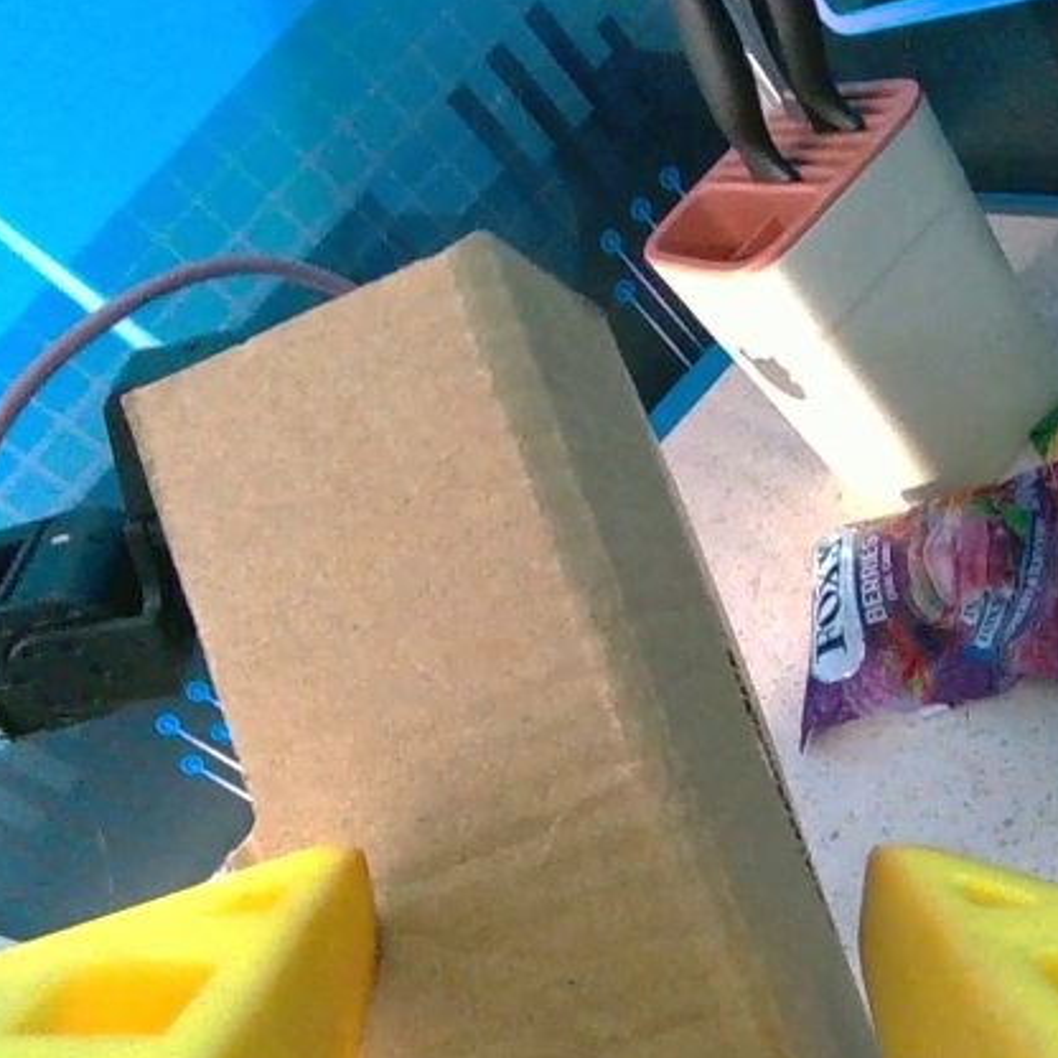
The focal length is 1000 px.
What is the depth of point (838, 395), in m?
0.519
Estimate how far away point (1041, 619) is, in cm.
44.8
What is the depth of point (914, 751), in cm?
48.3
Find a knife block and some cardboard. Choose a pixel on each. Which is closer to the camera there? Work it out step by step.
Knife block: pixel (860, 288), depth ≈ 47.7 cm
Cardboard: pixel (481, 680), depth ≈ 9.6 cm
Comparison: 9.6 < 47.7
Closer to the camera: cardboard
